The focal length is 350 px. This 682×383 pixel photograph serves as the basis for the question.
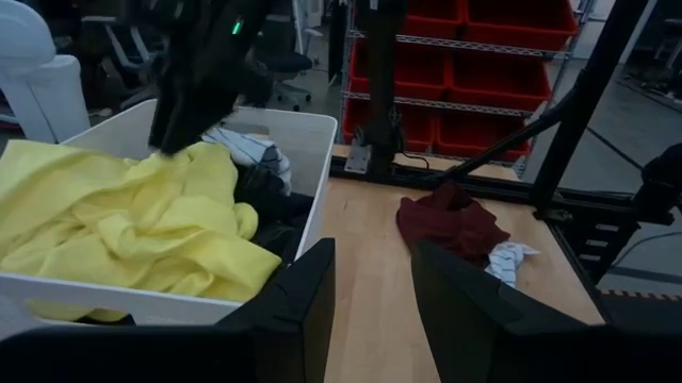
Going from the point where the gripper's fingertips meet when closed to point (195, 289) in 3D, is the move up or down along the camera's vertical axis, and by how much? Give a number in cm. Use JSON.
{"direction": "down", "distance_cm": 5.9}

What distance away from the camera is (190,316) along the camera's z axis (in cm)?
23.0

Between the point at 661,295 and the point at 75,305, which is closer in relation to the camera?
the point at 75,305

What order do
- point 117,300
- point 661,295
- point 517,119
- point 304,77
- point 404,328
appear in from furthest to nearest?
point 304,77, point 517,119, point 661,295, point 404,328, point 117,300

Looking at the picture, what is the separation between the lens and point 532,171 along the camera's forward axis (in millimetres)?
2341

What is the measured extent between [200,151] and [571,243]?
32.09 inches

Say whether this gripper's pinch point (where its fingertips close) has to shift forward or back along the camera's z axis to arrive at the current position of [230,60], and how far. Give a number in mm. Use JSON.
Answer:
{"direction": "forward", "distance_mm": 160}

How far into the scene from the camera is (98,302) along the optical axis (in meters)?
0.23

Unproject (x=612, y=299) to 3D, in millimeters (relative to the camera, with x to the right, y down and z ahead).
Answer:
(1244, 487, 1579)

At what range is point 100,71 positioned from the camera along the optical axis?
3.05m

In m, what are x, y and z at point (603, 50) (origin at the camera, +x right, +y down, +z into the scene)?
(0.446, -0.247, 0.585)

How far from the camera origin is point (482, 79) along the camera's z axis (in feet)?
6.75

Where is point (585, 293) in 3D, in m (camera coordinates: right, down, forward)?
(0.393, 0.160, 0.554)

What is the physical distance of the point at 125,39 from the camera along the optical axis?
2.84 meters

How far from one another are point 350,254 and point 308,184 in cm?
14.1

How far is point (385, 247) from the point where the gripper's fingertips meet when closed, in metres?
0.51

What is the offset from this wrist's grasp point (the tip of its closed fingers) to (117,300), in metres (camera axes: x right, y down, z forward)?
(-0.160, 0.051, 0.117)

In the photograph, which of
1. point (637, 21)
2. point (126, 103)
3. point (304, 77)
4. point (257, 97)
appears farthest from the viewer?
point (304, 77)

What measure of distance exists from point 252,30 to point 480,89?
6.492ft

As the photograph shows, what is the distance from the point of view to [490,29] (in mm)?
1813

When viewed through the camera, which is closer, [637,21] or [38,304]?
[38,304]

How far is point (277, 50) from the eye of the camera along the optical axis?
10.837ft

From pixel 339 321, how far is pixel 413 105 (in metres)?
1.87

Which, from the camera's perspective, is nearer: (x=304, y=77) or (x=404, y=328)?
(x=404, y=328)

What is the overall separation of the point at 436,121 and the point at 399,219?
5.257 feet

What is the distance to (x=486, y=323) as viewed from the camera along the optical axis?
0.06m

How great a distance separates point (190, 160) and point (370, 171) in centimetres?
50.1
